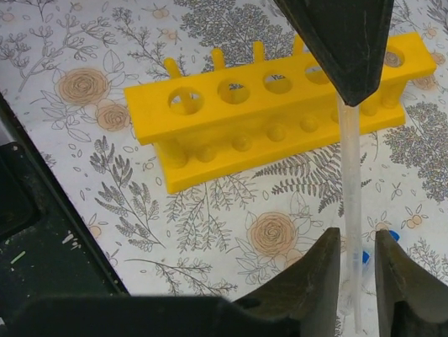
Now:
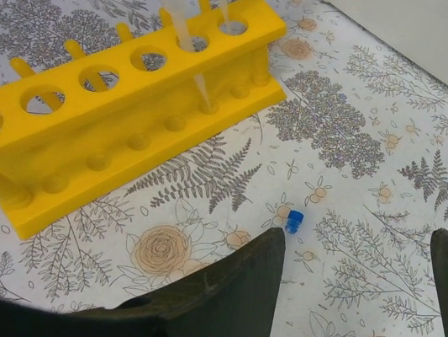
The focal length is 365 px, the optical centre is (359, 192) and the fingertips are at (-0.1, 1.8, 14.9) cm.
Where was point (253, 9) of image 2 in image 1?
[410, 45]
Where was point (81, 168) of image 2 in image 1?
[227, 145]
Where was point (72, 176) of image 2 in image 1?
[219, 150]
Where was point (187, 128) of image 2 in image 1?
[318, 131]
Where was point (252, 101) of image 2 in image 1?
[377, 120]
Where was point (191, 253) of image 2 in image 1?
[296, 243]
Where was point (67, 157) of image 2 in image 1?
[220, 134]
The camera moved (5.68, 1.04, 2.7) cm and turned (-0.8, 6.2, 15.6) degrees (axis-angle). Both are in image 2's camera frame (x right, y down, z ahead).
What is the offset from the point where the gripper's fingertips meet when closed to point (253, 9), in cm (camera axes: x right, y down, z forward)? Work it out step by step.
In image 1: (410, 45)
Lens distortion: small
Without the rotation = (410, 45) rotated by (0.8, -6.2, -15.6) degrees = (329, 37)
Disparity in x = 329 - 253 = 76 px
Pixels from centre = 329 - 359 = -30 px
Depth = (focal length * move right - pixels from centre * move ahead) / disparity = (365 * 5.68 - (-30) * 2.7) / 76 = (2073.2 - (-81)) / 76 = 2154.2 / 76 = 28.3 cm
Right of the camera = (x - centre x) * depth / focal length = (253 - 359) * 28.3 / 365 = -8.2 cm
Down from the camera = (y - centre y) * depth / focal length = (9 - 192) * 28.3 / 365 = -14.2 cm
From the fingertips = (right, down, depth) - fingertips = (-8.2, -14.2, 28.3) - (-0.1, 1.8, 14.9) = (-8.1, -16.0, 13.4) cm
If I closed now, would that point be between the fingertips? no
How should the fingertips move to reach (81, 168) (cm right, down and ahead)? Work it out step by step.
In image 1: (227, 145)
Lens distortion: small
Without the rotation = (227, 145) rotated by (0.8, -6.2, -15.6) degrees = (172, 182)
Disparity in x = 172 - 81 = 91 px
Pixels from centre = 172 - 359 = -187 px
Depth = (focal length * move right - pixels from centre * move ahead) / disparity = (365 * 5.68 - (-187) * 2.7) / 91 = (2073.2 - (-504.9)) / 91 = 2578.1 / 91 = 28.3 cm
Right of the camera: about -21.8 cm
Down from the camera: about -2.0 cm
From the fingertips = (right, down, depth) - fingertips = (-21.8, -2.0, 28.3) - (-0.1, 1.8, 14.9) = (-21.7, -3.8, 13.4) cm
If I closed now, would that point be between the fingertips? no
